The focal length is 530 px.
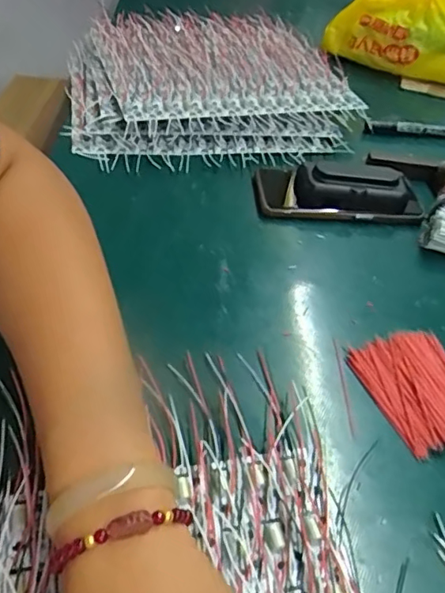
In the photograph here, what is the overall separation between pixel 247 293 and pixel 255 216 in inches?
4.39

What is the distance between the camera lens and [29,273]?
0.286m

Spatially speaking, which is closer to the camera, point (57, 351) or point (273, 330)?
point (57, 351)

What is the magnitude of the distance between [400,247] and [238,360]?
21.9 centimetres

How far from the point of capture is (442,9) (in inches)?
27.30

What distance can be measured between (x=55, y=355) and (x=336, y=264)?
28.6 cm

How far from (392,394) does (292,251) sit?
0.162 metres

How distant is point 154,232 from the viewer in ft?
1.573

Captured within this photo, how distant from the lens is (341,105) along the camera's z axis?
0.617m

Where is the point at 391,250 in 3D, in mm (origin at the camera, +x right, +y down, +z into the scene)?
(159, -44, 506)

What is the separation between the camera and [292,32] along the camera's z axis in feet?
2.380

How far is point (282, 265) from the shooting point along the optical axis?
0.467 m

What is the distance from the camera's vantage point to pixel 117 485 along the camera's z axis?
22.9cm

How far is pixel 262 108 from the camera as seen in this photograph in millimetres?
593

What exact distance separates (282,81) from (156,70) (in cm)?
15.1

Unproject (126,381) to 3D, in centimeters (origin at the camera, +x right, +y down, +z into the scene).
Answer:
(-5.0, 4.4, 27.6)

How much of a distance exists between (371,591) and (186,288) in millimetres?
243

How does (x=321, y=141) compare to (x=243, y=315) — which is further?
(x=321, y=141)

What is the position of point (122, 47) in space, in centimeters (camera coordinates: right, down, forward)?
(-12.2, -30.4, 63.2)

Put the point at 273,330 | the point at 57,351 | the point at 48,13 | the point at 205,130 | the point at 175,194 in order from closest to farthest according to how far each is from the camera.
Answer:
the point at 57,351 → the point at 273,330 → the point at 175,194 → the point at 205,130 → the point at 48,13

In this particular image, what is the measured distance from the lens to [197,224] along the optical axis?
1.611 feet

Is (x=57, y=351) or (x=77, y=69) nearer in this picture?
(x=57, y=351)

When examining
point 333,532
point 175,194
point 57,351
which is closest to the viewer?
point 57,351
